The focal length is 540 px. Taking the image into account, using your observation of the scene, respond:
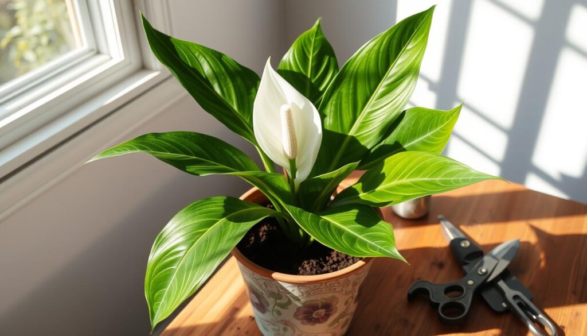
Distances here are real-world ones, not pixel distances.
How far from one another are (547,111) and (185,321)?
895 millimetres

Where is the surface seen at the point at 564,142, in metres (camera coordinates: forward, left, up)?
(1.22, -0.61, 0.06)

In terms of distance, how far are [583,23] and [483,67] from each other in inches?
8.5

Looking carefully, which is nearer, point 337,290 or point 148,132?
point 337,290

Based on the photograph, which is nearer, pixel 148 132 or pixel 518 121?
pixel 148 132

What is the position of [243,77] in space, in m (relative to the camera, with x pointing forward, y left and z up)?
(0.68, 0.06, 0.11)

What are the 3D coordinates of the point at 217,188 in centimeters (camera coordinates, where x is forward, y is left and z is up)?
(124, 17, -5)

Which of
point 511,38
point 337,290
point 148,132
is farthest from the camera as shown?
point 511,38

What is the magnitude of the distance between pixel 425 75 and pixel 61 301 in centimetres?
92

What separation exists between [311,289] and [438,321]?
26 centimetres

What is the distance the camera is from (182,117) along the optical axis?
1.07m

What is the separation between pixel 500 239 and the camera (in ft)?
2.96

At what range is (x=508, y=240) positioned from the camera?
90 centimetres

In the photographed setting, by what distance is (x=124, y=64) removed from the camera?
946 mm

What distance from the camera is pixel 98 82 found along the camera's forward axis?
90cm

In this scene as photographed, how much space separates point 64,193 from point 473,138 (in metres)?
0.95

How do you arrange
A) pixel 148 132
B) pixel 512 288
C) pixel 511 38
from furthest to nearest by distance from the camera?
1. pixel 511 38
2. pixel 148 132
3. pixel 512 288

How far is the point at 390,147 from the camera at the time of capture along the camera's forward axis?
0.68 m

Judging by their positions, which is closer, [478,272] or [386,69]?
[386,69]

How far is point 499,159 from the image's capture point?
1.33 metres

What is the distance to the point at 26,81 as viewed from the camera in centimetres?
86

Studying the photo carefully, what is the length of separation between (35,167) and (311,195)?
40 centimetres

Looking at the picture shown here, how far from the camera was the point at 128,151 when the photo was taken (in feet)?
1.82
